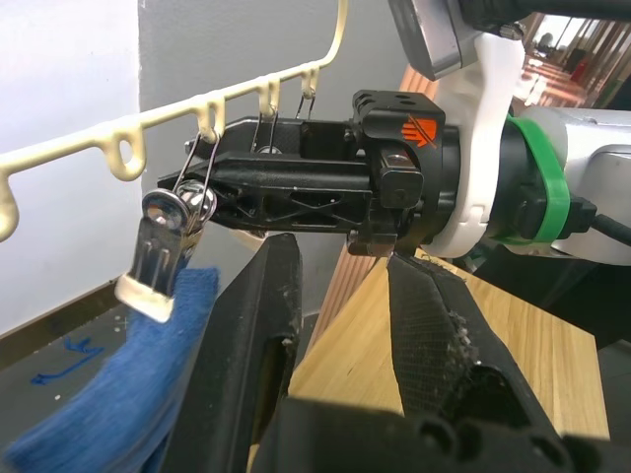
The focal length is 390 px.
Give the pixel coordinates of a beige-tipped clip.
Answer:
(157, 265)

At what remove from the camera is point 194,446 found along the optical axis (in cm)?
5.0

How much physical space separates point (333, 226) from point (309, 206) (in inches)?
0.47

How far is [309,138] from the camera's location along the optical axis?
0.472 ft

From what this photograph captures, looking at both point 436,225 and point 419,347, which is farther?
point 436,225

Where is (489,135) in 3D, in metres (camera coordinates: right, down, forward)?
(0.057, -0.033, 0.124)

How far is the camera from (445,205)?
0.429 ft

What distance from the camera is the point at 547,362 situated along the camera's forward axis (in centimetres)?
45.2

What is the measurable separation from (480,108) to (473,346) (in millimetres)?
84

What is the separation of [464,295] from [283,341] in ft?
0.121

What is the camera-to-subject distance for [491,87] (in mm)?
116

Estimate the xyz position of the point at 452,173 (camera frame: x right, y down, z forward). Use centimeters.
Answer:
(4.6, -2.1, 12.8)

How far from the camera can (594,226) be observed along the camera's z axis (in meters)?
0.132

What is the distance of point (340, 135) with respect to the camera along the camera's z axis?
0.465ft

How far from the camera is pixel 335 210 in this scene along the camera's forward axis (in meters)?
0.127

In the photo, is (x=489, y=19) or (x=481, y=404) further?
(x=489, y=19)
